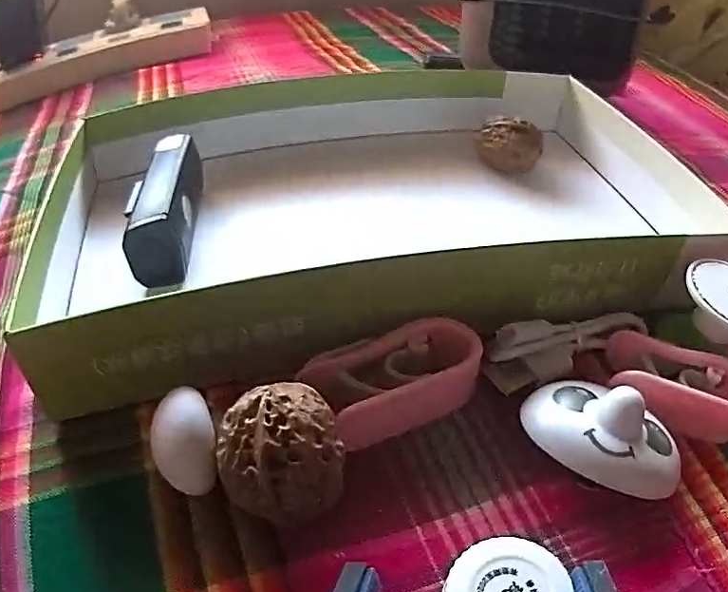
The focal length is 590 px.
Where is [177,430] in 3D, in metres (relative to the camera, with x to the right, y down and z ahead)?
(-0.043, 0.028, 0.125)

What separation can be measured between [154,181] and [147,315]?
81mm

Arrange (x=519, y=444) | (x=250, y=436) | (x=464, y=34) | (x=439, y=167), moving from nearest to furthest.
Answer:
(x=250, y=436)
(x=519, y=444)
(x=439, y=167)
(x=464, y=34)

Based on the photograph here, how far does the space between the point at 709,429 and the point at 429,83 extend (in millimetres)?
202

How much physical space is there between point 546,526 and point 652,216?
0.161 m

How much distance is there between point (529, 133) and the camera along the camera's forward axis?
0.818 ft

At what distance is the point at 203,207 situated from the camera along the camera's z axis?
235 millimetres

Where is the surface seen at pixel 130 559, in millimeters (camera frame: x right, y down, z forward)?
(-60, 59, 124)

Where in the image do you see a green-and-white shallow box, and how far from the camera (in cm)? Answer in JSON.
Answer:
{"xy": [322, 330], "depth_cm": 15.7}

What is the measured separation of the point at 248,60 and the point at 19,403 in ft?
1.030

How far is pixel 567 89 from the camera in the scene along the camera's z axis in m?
0.285

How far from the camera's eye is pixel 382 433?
0.145 m

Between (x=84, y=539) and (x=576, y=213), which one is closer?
(x=84, y=539)

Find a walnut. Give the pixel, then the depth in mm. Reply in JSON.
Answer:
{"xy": [509, 142], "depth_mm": 249}

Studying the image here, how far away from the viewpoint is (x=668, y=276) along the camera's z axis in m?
0.179

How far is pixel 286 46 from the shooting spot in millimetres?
430

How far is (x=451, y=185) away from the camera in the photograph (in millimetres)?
249

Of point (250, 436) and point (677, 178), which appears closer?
point (250, 436)

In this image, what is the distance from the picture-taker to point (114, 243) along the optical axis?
0.715 feet

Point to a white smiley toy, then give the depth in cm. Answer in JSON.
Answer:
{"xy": [602, 439], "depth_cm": 12.5}
